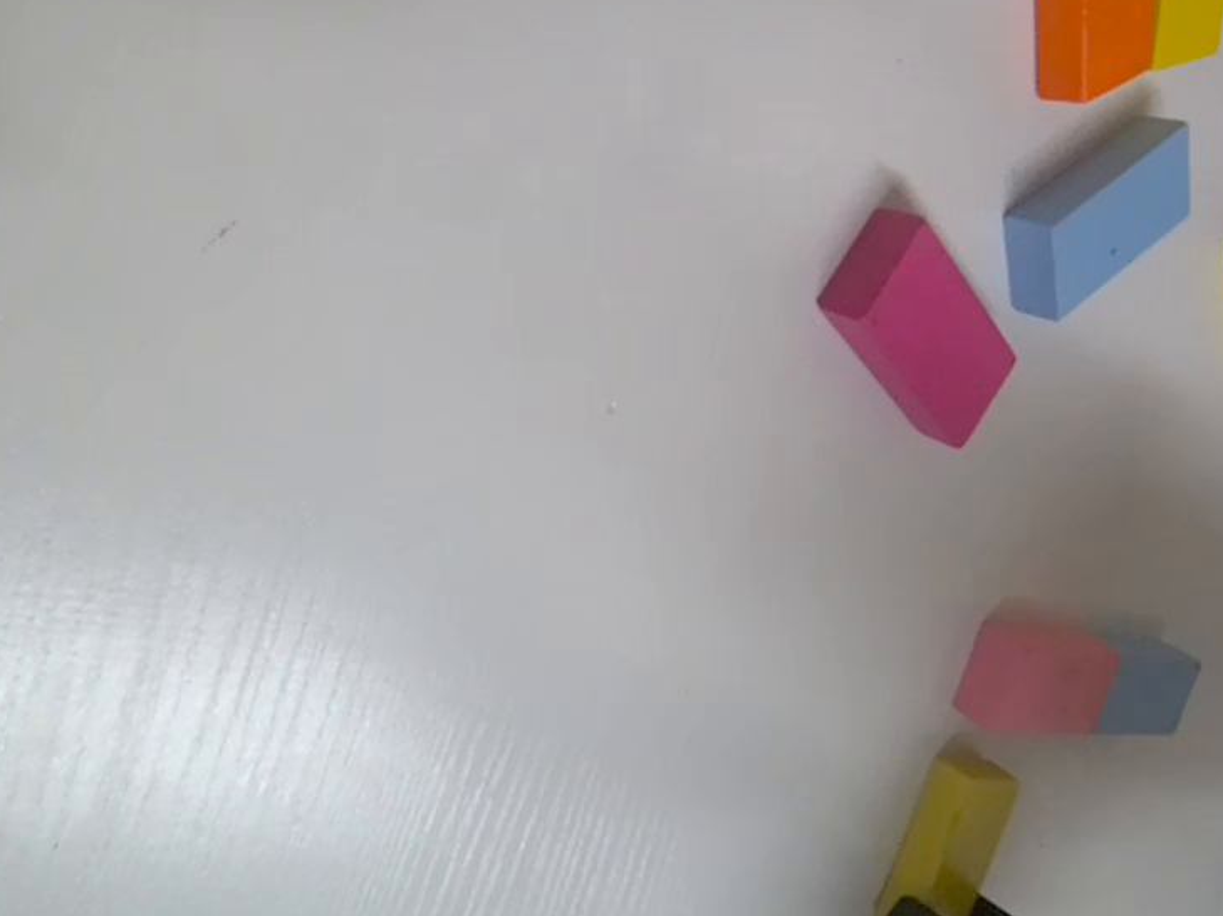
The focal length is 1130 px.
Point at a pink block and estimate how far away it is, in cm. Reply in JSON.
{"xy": [898, 301], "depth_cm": 26.8}
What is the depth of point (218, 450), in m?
0.204
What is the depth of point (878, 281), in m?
0.267
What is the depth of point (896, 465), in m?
0.307
